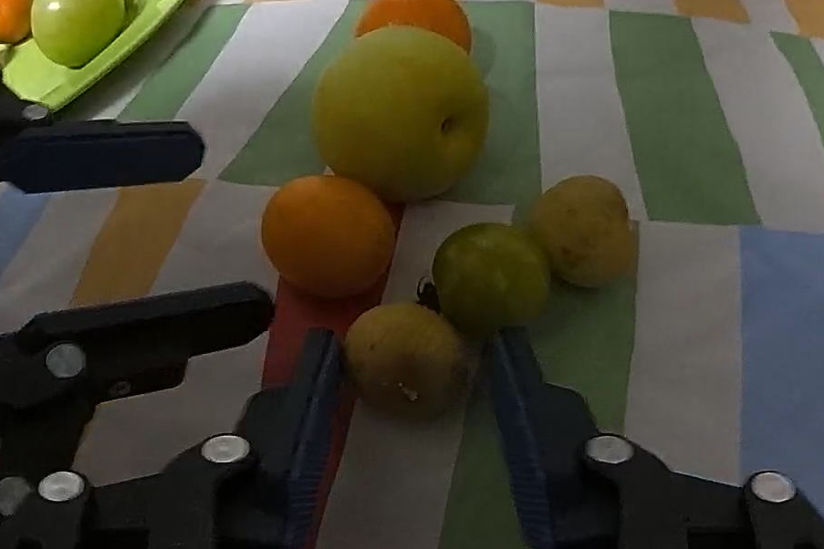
Prompt: If a scanner read the photo column by column starting from the left, which would it reach first: the small tan fruit located at (581, 225) or the yellow-green apple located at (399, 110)?
Response: The yellow-green apple.

Prompt: If the arm swaps the places of the small tan fruit located at (581, 225) and the yellow-green apple, which way does the small tan fruit located at (581, 225) travel in the image, right or left?
Response: Left.

